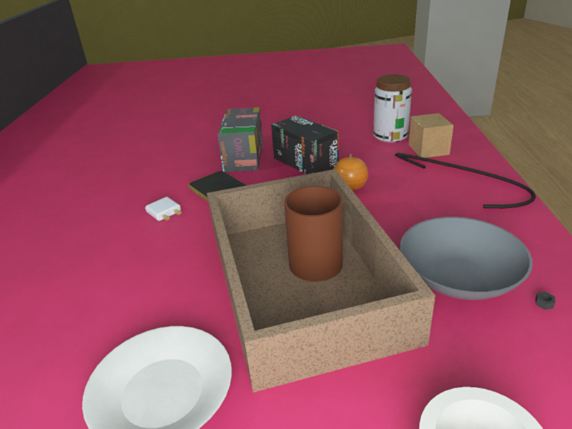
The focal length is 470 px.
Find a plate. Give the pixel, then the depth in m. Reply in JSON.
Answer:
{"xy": [159, 382], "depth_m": 0.505}

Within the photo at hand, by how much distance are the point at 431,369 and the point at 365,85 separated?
0.942 meters

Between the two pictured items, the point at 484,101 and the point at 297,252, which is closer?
the point at 297,252

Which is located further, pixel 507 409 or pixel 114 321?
pixel 114 321

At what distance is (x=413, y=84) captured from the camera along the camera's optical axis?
1272 mm

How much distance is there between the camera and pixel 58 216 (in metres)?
0.814

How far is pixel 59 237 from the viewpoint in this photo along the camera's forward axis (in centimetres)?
75.8

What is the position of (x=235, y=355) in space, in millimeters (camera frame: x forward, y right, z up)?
(534, -57, -159)

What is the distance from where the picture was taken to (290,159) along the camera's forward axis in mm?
902

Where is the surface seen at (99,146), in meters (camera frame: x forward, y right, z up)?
(1.054, -0.415, 0.150)

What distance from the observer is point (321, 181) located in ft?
2.375

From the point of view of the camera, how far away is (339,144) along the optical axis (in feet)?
3.231

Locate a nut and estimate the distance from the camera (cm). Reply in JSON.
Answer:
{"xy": [545, 300], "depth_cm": 57.3}

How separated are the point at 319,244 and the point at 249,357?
0.182 meters

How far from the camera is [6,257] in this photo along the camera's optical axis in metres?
0.723

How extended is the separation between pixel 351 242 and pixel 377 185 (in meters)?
0.183

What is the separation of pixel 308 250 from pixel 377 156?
39.5 cm

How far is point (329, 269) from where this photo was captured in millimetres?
619

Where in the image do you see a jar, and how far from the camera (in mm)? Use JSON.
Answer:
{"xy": [392, 108], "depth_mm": 929}

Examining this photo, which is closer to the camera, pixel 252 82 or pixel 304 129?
pixel 304 129
